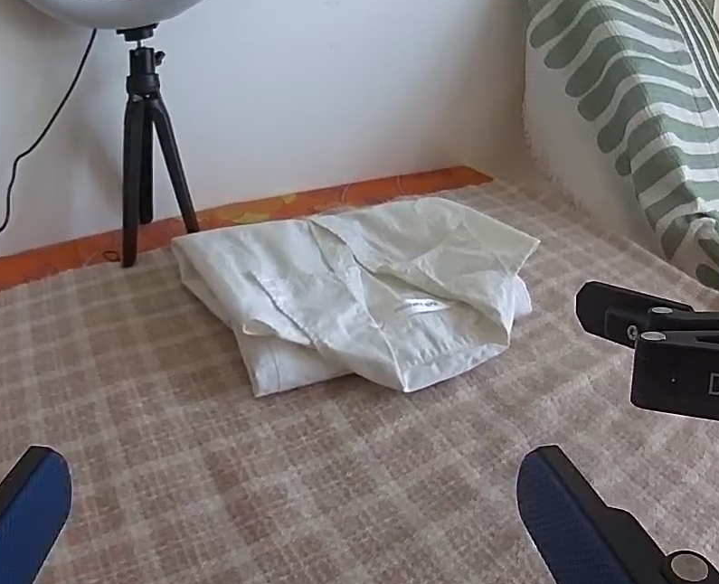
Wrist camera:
(1) Could you figure out which of the spot at <301, 565> and the spot at <598, 221> is farther away?
Solution: spot at <598, 221>
(2) How far does the camera sit from the spot at <407, 119> (centimeters)? Leave out the unit.
Solution: 73.0
(3) Depth to the spot at <671, 402>, please. Measure in centimeters. Leave out the unit.
Solution: 12.8
(4) I want the one farther from the camera, the spot at <163, 296> or the spot at <304, 18>.
Solution: spot at <304, 18>
(5) Find the depth of the spot at <370, 525>. Measure in centimeters. Leave out the unit.
Solution: 28.4
